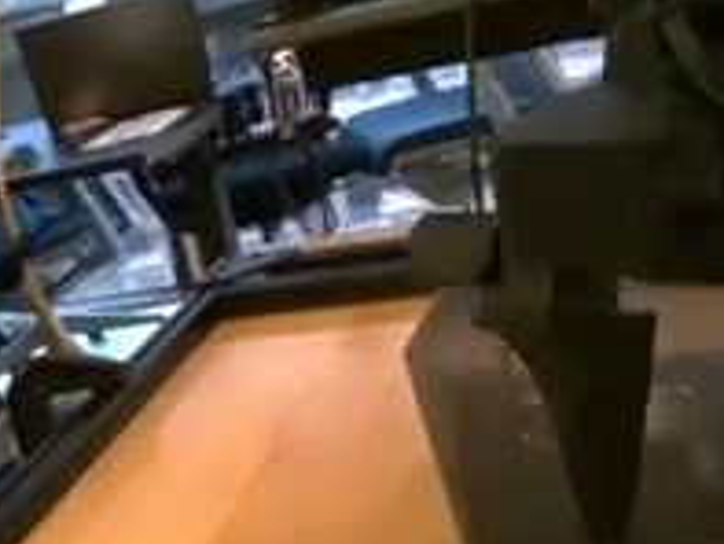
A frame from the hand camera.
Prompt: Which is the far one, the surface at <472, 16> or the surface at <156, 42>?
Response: Of the surface at <472, 16> and the surface at <156, 42>, the more distant from the viewpoint is the surface at <156, 42>.

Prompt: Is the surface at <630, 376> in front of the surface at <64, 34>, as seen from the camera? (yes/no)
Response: yes

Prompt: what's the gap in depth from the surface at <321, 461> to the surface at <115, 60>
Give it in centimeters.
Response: The additional distance from the camera to the surface at <115, 60>, beyond the surface at <321, 461>, is 178.8 cm.

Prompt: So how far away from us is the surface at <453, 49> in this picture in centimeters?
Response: From the lens, the surface at <453, 49> is about 108.3 cm away.

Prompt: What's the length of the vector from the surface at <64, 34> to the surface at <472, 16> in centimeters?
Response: A string stretched from the surface at <64, 34> to the surface at <472, 16> would measure 150.8 cm.

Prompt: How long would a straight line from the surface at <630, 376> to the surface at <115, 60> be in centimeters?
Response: Measured point to point, the surface at <630, 376> and the surface at <115, 60> are 213.0 cm apart.

